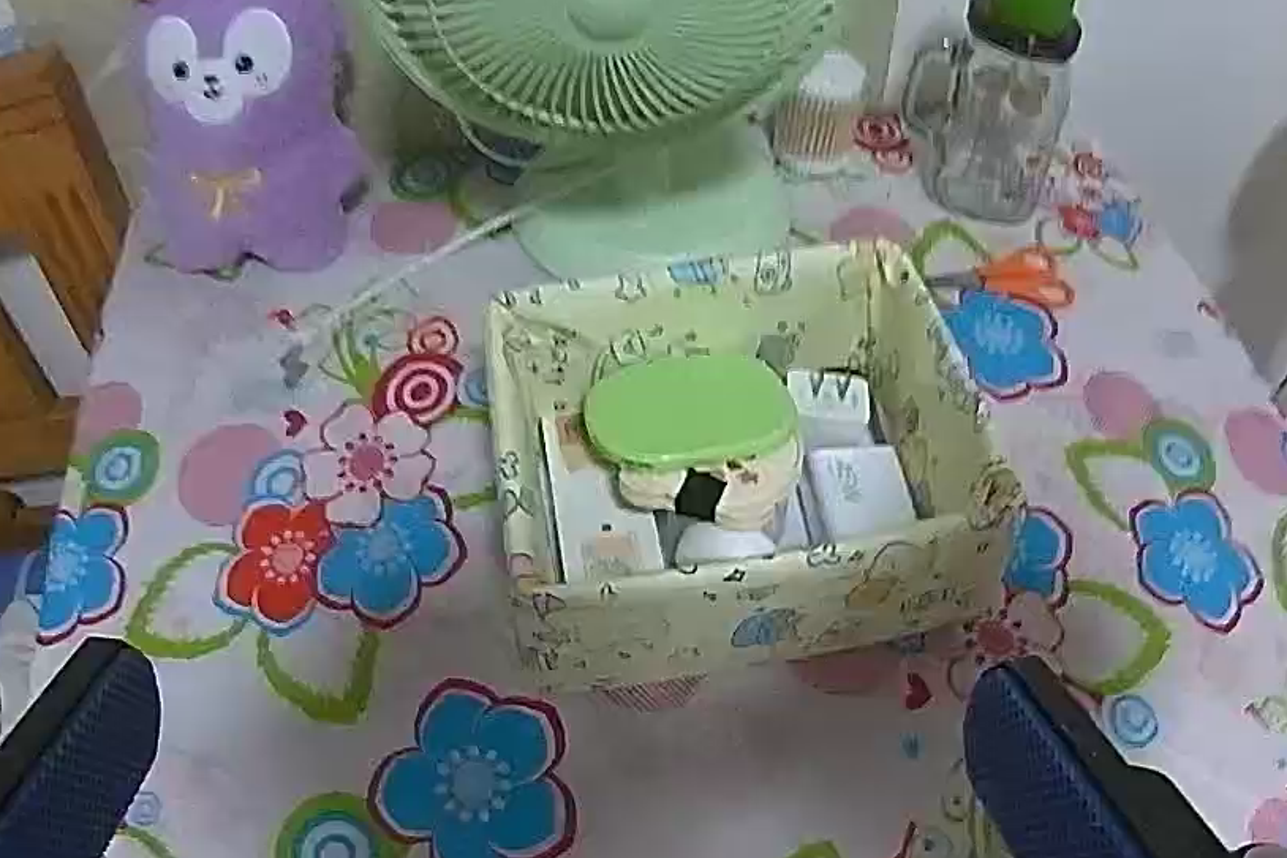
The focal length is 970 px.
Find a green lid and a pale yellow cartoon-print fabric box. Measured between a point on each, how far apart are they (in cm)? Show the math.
Green lid: at (672, 411), depth: about 41.8 cm
Pale yellow cartoon-print fabric box: at (822, 304), depth: about 44.6 cm
Difference across the image: about 9.0 cm
Depth difference = 44.6 - 41.8 = 2.8 cm
Total distance = sqrt(difference across the image^2 + depth difference^2) = sqrt(9.0^2 + 2.8^2) = 9.4 cm
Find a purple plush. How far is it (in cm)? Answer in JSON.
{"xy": [233, 40], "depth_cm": 50.4}
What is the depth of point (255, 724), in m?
0.395
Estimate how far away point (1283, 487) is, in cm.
43.6
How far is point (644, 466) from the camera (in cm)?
40.0
